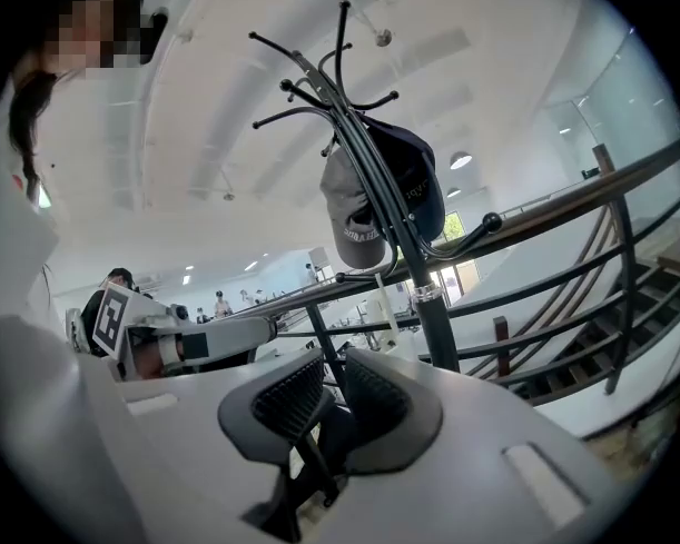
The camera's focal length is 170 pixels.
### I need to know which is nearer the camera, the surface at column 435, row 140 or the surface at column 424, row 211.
the surface at column 424, row 211

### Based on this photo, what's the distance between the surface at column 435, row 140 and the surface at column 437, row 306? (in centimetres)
490.7 centimeters

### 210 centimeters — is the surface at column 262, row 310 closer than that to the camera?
yes

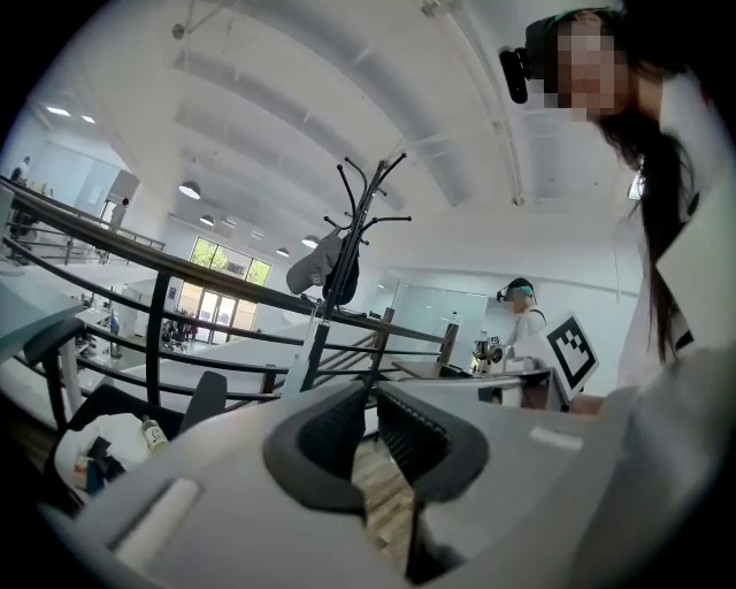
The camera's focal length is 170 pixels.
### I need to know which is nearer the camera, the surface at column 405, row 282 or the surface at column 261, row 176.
the surface at column 261, row 176

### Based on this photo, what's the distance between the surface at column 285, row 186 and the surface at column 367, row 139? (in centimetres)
252.0 centimeters

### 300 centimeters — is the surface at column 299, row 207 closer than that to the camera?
no

